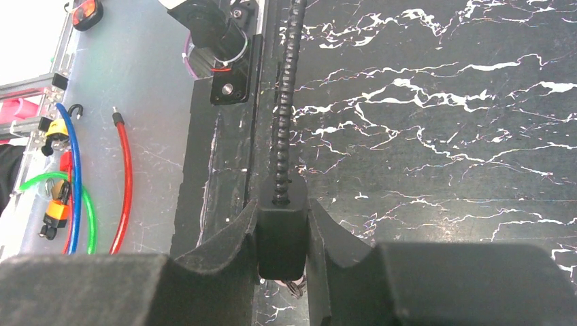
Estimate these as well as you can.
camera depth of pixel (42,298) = 0.03 metres
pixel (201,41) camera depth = 0.43 metres
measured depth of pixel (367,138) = 0.38 metres
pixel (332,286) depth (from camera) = 0.07 metres
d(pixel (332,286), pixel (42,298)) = 0.05 metres
